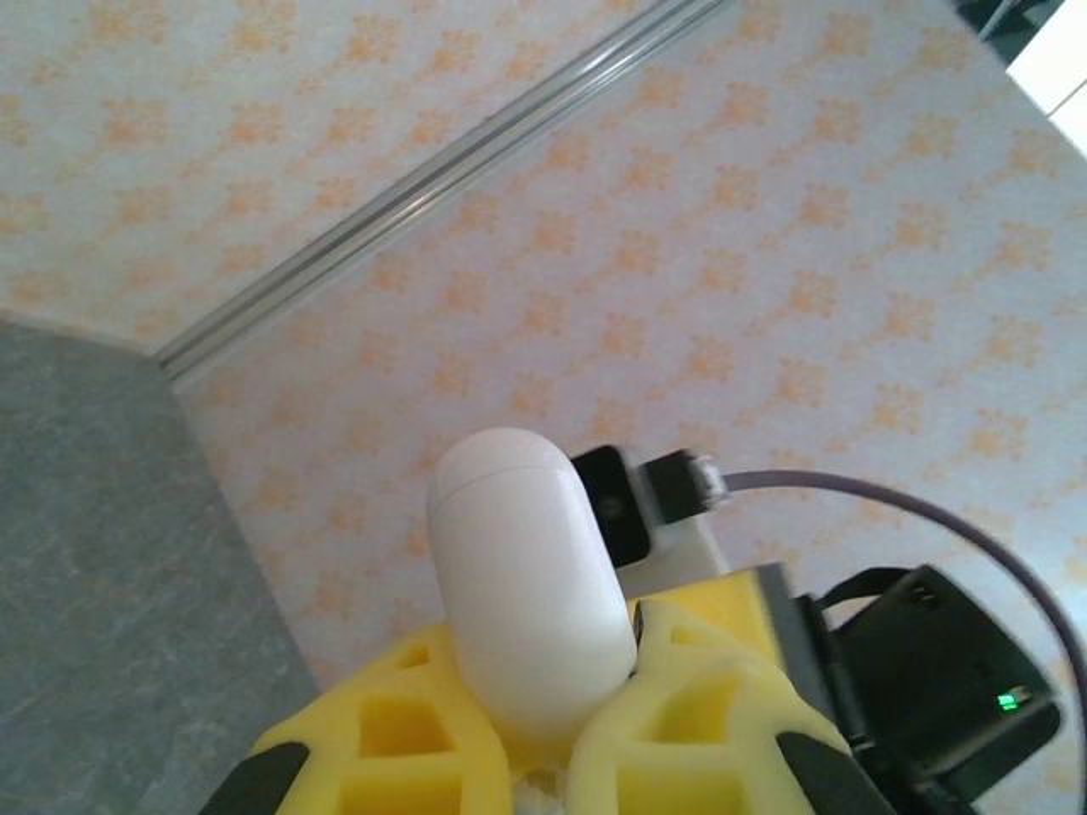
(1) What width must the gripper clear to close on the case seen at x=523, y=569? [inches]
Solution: 0.8 in
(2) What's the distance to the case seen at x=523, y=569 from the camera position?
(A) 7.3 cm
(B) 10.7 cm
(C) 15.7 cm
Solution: (A)
